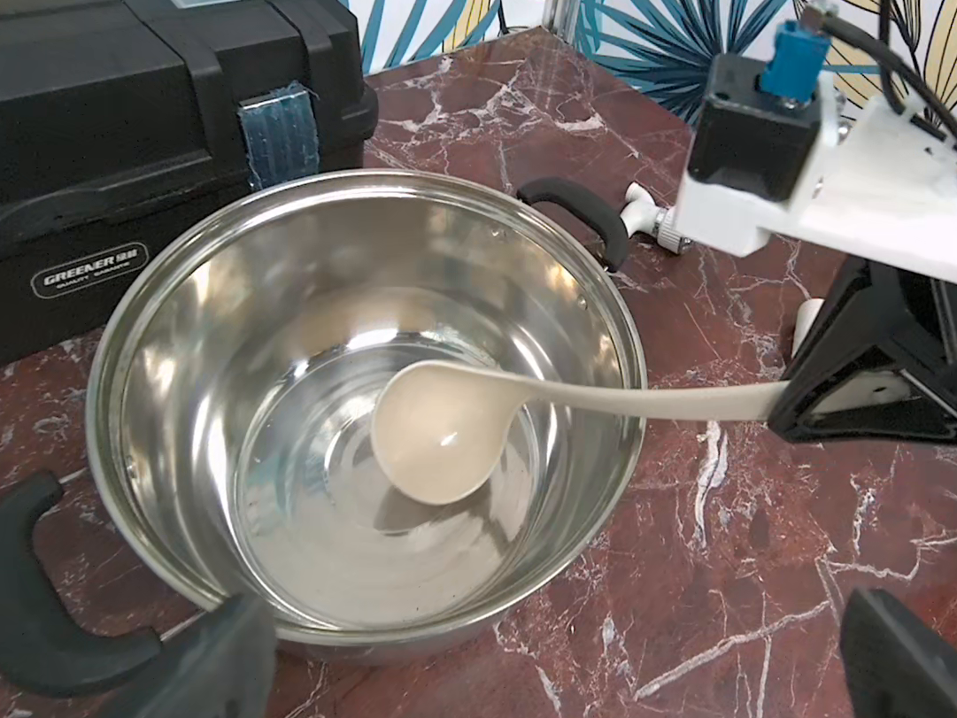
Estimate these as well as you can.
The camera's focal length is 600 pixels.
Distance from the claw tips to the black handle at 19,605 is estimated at 8.2 inches.
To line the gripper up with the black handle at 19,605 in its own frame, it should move 6.9 inches to the left and 3.5 inches down.
